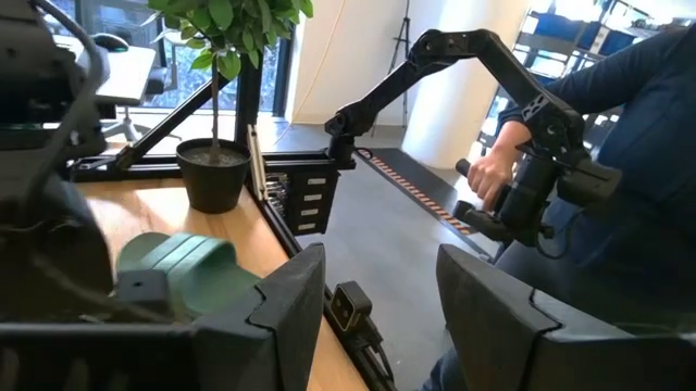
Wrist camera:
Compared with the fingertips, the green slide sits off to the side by 7.7 inches left.
